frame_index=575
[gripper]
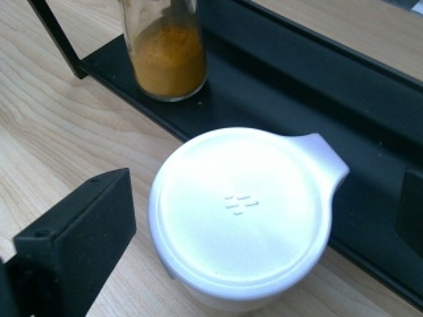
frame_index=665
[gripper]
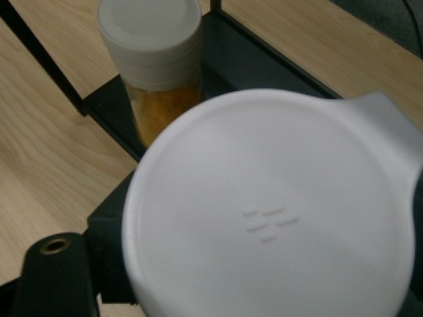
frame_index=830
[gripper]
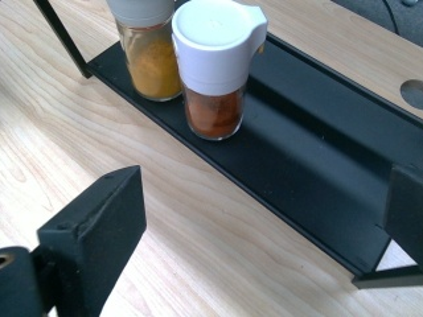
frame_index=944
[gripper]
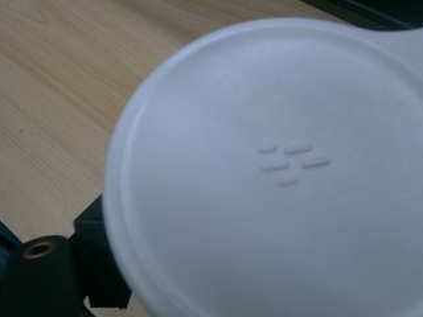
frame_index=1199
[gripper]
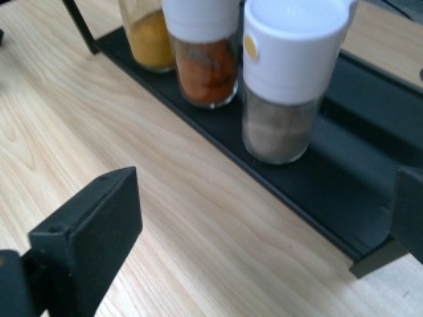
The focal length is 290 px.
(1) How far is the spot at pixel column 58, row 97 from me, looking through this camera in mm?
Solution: I'd say 345 mm.
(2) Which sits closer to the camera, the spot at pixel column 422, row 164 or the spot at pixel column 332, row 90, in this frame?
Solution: The spot at pixel column 422, row 164, I think.
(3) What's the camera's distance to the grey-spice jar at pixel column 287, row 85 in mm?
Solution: Maybe 171 mm.
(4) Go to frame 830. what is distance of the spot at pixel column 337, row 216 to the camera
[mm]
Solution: That's 272 mm.
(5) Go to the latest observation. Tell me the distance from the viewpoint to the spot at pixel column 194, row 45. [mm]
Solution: Close to 227 mm.
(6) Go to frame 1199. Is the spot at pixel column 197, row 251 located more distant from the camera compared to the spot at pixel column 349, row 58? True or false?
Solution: False
